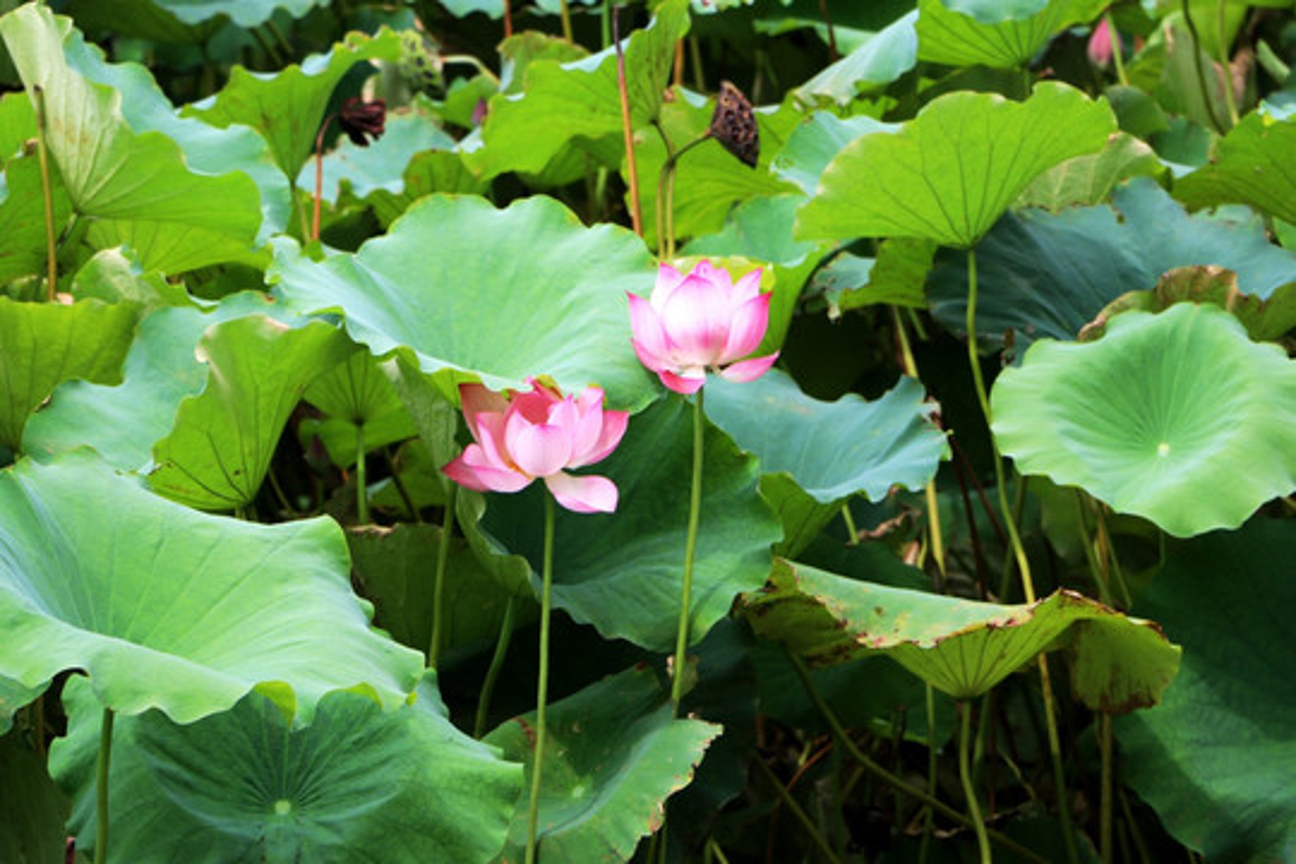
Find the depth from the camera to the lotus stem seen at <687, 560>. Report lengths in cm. around 232.7 centimeters
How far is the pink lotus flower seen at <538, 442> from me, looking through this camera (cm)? around 224.1 centimeters
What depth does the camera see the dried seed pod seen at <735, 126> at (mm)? around 2694 millimeters
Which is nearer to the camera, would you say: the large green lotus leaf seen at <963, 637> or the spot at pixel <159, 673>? the spot at pixel <159, 673>
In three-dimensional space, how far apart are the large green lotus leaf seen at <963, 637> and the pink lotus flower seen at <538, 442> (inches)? around 18.3 inches
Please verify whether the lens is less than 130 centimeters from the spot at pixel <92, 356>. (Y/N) N
